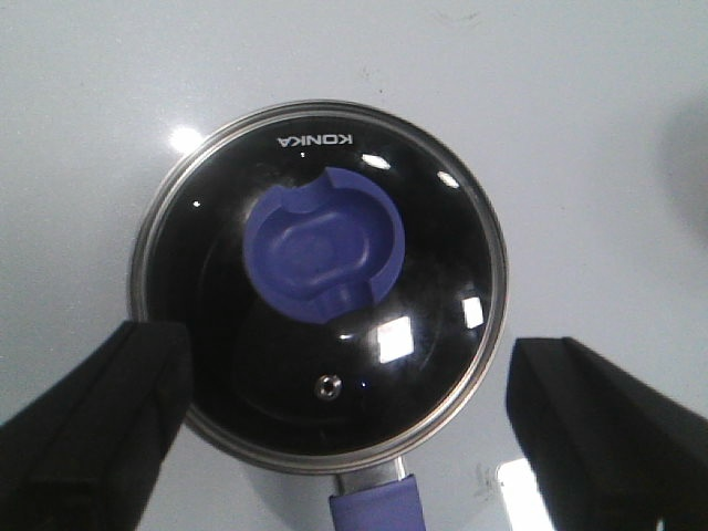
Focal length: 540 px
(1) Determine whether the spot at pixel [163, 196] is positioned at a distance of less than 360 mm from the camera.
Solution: yes
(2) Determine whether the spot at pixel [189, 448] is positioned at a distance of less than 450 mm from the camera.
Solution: yes
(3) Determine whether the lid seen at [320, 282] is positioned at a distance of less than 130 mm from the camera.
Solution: no
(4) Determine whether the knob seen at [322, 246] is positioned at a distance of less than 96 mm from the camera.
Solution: no
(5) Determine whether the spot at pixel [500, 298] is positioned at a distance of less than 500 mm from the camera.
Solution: yes
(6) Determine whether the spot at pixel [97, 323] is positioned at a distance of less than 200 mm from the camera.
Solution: no
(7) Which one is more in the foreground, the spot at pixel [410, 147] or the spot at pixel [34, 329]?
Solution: Comparing the spot at pixel [410, 147] and the spot at pixel [34, 329], the smaller distance from the camera belongs to the spot at pixel [410, 147].
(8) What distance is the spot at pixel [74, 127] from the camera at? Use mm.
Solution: In camera coordinates, the spot at pixel [74, 127] has a depth of 348 mm.
